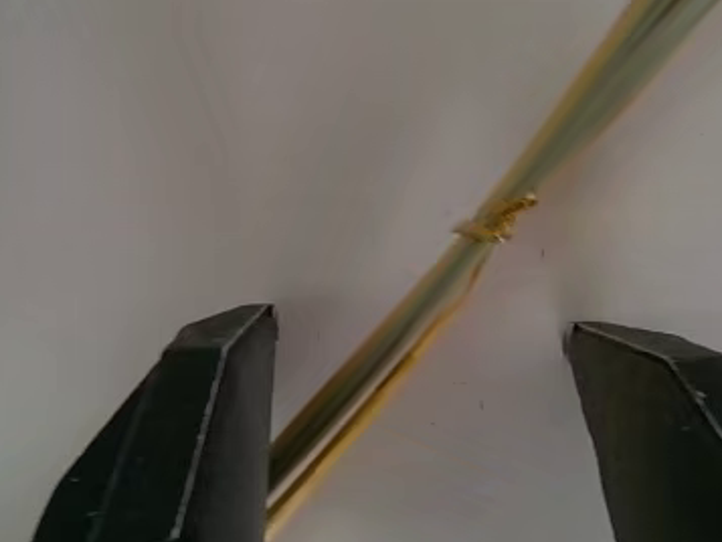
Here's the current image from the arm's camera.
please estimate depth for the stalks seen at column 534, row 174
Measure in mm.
About 108 mm.
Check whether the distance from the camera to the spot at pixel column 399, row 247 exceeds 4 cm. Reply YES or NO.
YES.
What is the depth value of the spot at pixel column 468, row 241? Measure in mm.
About 108 mm.
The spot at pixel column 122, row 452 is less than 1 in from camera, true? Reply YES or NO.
NO.
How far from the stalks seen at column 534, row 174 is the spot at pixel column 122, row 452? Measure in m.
About 0.07 m.
